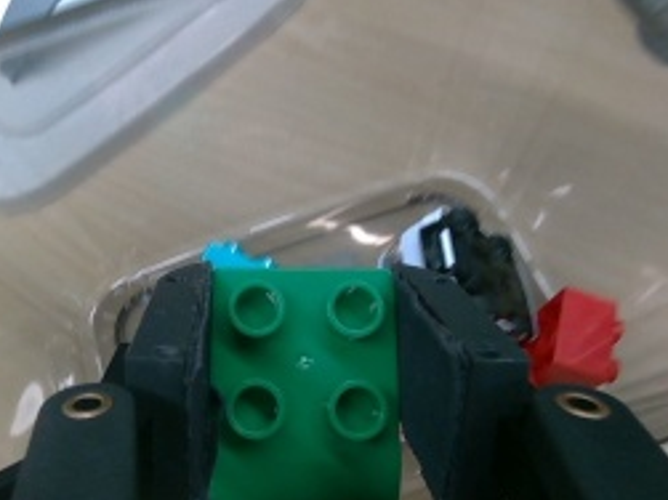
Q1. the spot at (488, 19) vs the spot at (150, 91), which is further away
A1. spot at (488, 19)

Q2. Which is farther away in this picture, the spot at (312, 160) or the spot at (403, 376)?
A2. spot at (312, 160)

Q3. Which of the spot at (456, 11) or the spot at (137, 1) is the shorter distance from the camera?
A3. spot at (137, 1)

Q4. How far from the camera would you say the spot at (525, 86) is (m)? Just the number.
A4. 0.236

